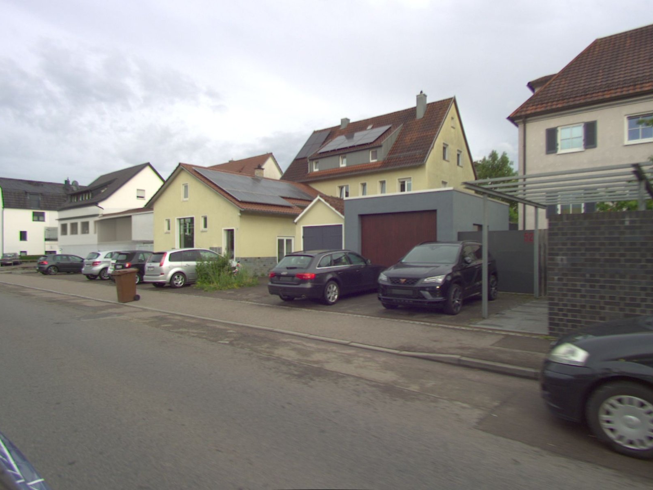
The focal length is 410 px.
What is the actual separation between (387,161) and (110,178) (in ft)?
139

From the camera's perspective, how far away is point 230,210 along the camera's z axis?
21.5 m

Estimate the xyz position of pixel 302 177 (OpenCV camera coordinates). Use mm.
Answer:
(-1941, -5251, 32653)

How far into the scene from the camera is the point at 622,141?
16748 millimetres

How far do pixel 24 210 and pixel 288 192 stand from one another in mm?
51413

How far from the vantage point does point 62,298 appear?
46.5ft

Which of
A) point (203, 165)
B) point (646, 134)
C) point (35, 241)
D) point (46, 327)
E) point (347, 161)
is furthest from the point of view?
point (35, 241)

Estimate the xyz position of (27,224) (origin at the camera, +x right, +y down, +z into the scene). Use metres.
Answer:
(-42.85, -2.80, 58.32)

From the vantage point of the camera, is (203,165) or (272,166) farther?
(272,166)

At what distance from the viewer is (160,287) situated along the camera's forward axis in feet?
53.4

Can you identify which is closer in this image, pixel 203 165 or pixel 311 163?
pixel 203 165

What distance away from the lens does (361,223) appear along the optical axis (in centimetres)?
1569

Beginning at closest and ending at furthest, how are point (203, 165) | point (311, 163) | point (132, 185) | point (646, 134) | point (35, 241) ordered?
point (646, 134) < point (203, 165) < point (311, 163) < point (132, 185) < point (35, 241)

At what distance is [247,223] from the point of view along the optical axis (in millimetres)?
21487

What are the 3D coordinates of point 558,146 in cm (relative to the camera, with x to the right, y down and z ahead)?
(1039, -428, 1826)

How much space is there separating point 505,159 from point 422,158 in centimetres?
2179

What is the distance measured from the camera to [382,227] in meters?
15.1

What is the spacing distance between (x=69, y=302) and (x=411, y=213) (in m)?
11.5

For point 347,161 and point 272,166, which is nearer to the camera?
point 347,161

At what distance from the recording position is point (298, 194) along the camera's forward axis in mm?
26713

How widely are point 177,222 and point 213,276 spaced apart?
1072 cm

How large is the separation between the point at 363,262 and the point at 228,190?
11981 millimetres

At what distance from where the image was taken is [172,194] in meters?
25.4
